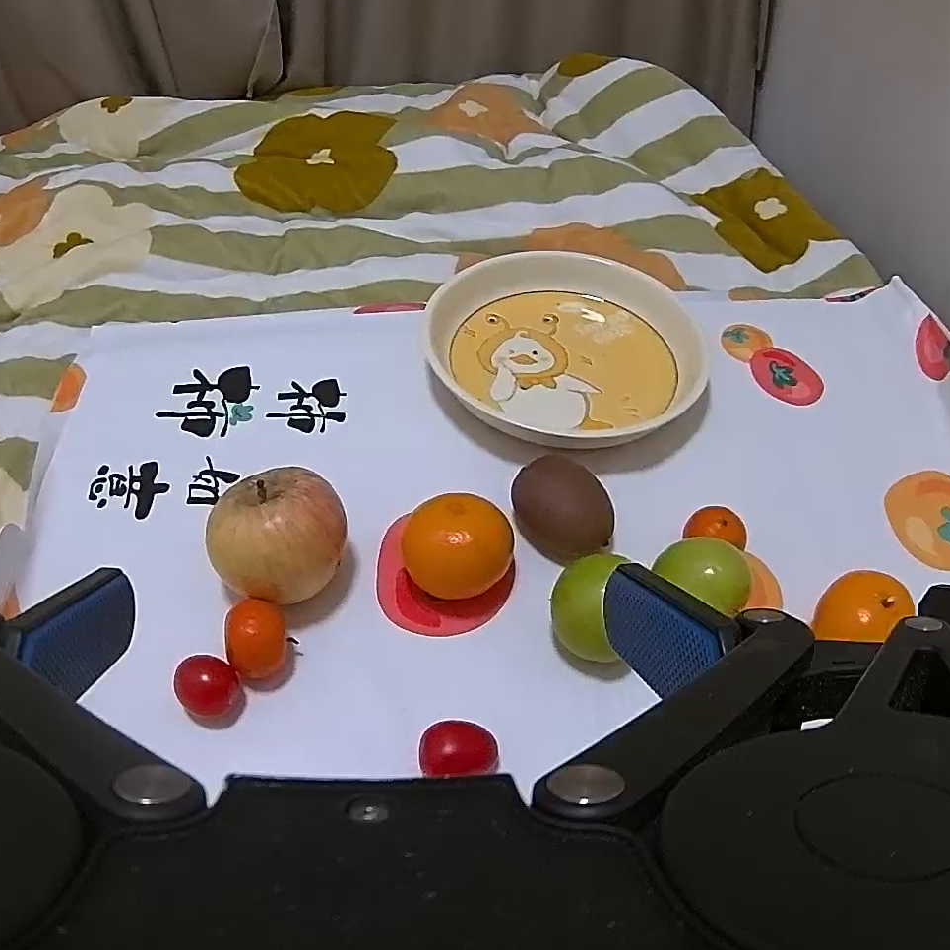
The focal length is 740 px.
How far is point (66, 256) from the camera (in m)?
0.999
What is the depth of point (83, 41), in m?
1.287
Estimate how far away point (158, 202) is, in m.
1.063
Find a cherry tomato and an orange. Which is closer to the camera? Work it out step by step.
Cherry tomato: at (207, 685), depth ≈ 32.6 cm
Orange: at (458, 538), depth ≈ 36.1 cm
Depths: 32.6 < 36.1
Closer to the camera: cherry tomato
